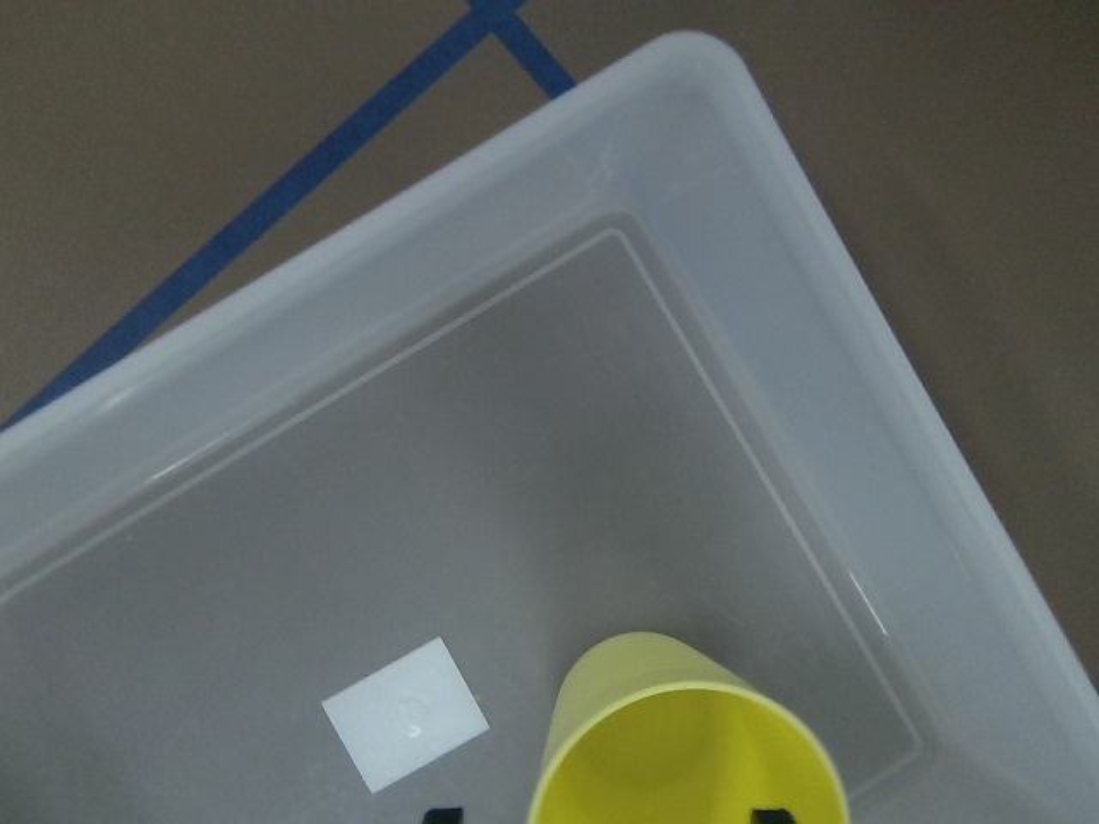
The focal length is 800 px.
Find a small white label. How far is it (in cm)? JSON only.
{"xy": [409, 713], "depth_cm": 26.9}
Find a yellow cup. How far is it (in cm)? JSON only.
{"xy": [661, 737], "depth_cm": 26.8}
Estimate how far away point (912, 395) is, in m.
0.175
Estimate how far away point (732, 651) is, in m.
0.274
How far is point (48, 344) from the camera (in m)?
0.263
